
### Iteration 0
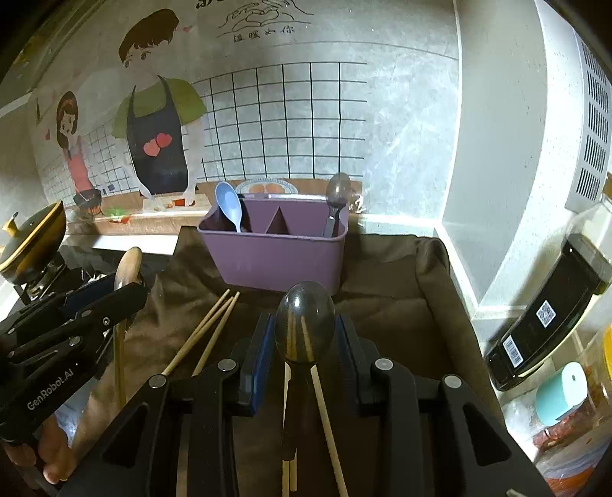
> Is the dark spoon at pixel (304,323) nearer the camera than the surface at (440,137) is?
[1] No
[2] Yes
2
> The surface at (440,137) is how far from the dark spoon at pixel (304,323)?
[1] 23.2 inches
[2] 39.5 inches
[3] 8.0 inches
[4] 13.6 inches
4

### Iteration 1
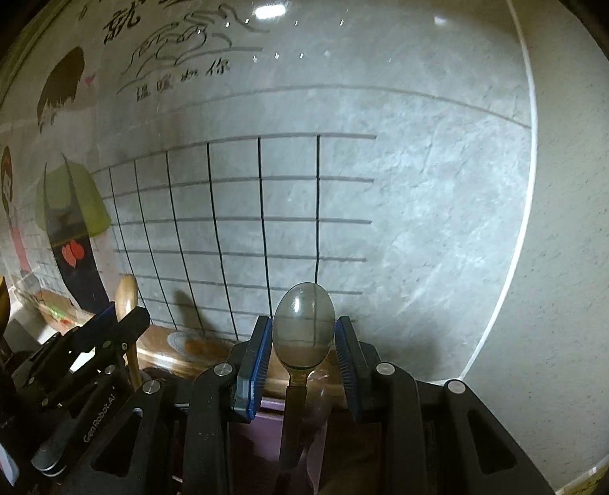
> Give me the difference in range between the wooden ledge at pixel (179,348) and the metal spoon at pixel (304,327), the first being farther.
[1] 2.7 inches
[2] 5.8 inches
2
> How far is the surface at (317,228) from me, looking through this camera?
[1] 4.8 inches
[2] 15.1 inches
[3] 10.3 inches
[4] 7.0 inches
4
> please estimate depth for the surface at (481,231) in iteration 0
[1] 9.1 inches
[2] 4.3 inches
1
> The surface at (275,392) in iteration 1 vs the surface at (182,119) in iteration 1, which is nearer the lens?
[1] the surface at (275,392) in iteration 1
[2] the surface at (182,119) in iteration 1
2
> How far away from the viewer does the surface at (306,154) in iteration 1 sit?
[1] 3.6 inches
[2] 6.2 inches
2
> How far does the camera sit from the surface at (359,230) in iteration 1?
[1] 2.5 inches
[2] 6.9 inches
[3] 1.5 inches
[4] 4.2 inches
2
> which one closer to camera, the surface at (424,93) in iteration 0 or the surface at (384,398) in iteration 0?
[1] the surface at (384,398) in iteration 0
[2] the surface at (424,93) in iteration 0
1
